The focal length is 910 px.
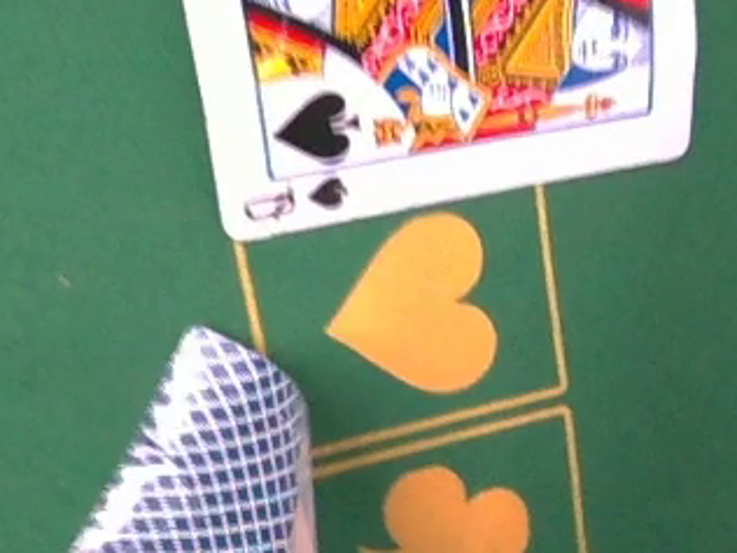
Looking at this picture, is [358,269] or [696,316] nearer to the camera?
[358,269]

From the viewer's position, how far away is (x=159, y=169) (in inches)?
5.79

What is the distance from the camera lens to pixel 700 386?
0.182m

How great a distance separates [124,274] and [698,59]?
0.109 m

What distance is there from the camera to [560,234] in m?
0.169

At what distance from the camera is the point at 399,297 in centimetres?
16.1

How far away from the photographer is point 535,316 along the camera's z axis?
0.170 metres

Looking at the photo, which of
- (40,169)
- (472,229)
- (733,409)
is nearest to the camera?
(40,169)

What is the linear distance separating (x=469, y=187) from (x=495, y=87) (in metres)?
0.017

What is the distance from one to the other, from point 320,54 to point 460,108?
0.025m

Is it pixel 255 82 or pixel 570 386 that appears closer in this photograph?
pixel 255 82

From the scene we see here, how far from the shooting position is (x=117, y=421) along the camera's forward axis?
0.489 ft

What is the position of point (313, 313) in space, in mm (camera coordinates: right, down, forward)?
(-10, 7, 157)

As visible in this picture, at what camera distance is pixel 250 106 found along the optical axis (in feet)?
0.480

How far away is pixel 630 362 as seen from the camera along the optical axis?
0.176m

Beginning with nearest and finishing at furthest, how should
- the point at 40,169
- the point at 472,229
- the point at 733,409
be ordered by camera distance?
the point at 40,169 < the point at 472,229 < the point at 733,409

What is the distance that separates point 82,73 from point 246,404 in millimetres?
59

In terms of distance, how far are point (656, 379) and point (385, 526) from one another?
0.194 ft

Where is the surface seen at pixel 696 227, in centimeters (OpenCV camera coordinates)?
(6.0, -0.9, 17.7)

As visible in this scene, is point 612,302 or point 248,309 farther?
point 612,302

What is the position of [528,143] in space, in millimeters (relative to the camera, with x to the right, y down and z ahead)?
(27, -22, 162)

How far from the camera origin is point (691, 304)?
179 mm

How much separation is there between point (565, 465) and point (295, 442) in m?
0.055
